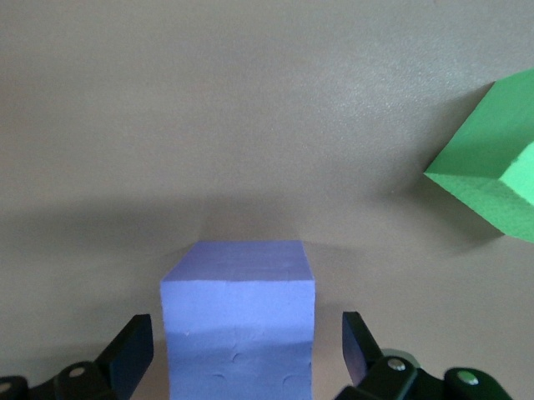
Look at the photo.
- Along the hand's own axes, what displacement gets it to the green block seen at x=485, y=166?
- right 3.9 in / up 3.0 in / back 1.0 in
- Looking through the wrist camera, do I go up or down to face the purple block seen at x=238, y=299 head-on?
- up
